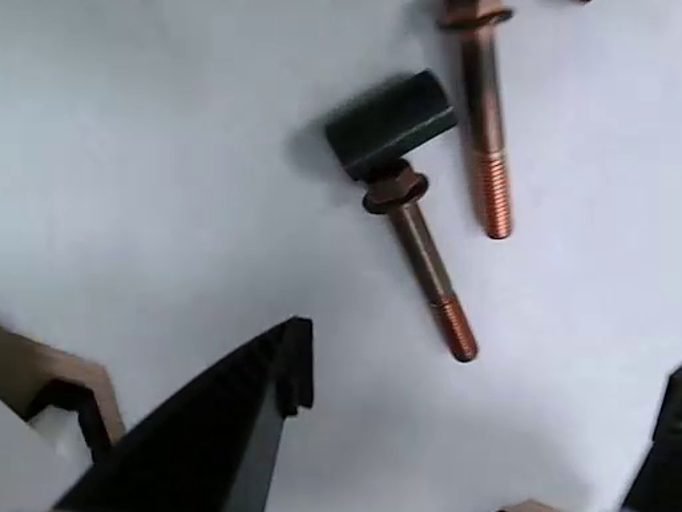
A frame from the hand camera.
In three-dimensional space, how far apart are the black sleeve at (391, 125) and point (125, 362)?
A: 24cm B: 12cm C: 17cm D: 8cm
B

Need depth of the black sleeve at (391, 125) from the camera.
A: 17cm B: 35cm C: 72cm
A

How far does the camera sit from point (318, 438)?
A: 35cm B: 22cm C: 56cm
B

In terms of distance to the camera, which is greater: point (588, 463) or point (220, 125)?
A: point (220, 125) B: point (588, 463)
B

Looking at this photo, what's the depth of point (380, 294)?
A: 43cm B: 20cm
B

